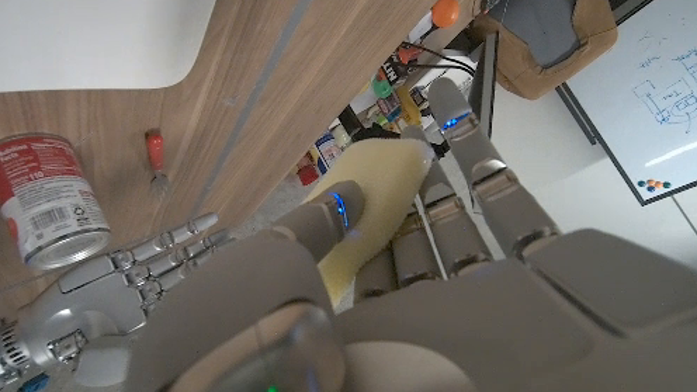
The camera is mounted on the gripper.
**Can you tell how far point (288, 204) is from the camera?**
120.3 centimetres or so.

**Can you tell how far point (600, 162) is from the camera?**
176.8 centimetres or so.

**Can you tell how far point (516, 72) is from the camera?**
157.3 centimetres or so.

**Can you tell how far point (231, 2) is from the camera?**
28.8 centimetres or so.

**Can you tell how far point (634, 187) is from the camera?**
159.7 centimetres or so.

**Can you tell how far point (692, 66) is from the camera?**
136.4 centimetres or so.

